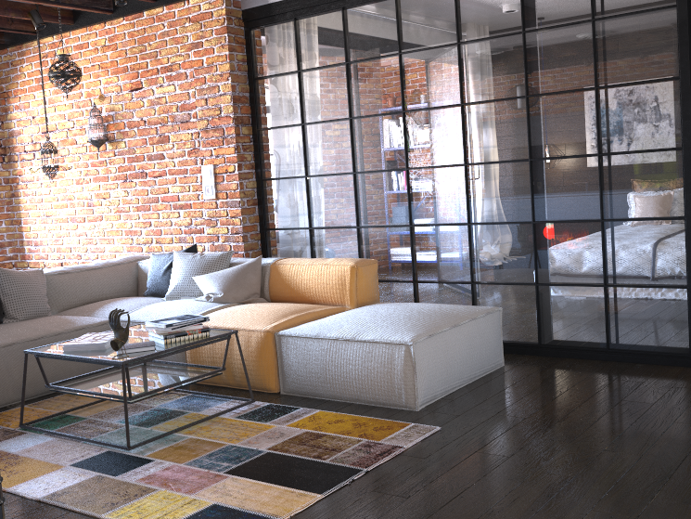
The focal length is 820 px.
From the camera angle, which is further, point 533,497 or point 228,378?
point 228,378

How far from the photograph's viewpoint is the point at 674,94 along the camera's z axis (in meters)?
4.41

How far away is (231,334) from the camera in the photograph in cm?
427

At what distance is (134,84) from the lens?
6580 mm

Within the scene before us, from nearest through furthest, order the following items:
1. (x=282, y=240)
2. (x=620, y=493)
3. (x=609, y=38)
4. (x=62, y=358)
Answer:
(x=620, y=493) → (x=62, y=358) → (x=609, y=38) → (x=282, y=240)

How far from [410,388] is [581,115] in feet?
6.26

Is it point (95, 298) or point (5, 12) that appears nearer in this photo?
point (95, 298)

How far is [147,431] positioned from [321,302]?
1600mm

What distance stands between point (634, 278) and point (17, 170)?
5657 millimetres

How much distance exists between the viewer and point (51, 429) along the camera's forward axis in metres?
4.12

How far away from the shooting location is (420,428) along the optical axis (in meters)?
3.74

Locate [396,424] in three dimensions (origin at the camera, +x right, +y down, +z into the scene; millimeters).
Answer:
(235, 762, 3816)

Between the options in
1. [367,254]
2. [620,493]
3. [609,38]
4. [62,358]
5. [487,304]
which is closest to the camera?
[620,493]

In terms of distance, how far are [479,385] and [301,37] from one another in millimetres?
2826

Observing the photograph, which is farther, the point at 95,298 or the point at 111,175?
the point at 111,175

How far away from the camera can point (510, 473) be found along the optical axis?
3.15m

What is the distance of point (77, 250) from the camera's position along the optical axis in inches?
286

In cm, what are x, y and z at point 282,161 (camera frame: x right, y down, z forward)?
(-47, -72, 604)

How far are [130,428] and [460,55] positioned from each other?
9.67 ft

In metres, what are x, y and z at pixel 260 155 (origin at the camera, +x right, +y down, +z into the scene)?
(-0.64, -0.78, 6.15)

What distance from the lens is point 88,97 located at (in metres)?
6.93

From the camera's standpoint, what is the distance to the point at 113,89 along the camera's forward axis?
6.73 metres

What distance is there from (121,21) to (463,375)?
4130 millimetres
